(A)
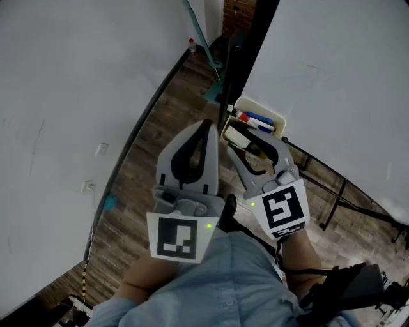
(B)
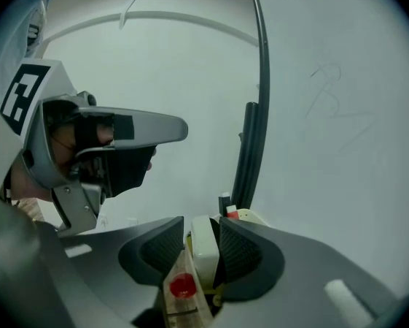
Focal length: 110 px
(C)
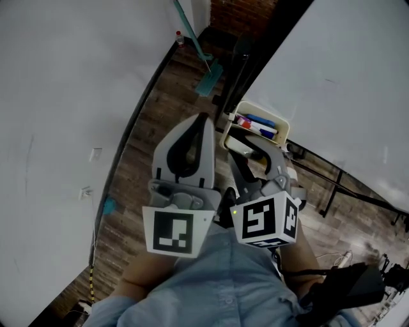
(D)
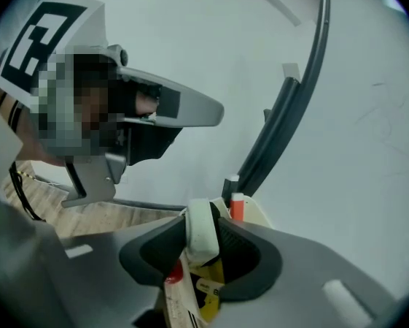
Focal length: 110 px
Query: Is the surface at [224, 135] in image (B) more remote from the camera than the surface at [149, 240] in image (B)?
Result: yep
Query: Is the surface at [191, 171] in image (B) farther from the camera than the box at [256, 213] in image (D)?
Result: yep
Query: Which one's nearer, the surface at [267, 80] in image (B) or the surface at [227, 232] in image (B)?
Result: the surface at [227, 232] in image (B)
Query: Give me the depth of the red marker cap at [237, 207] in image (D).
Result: around 0.112 m
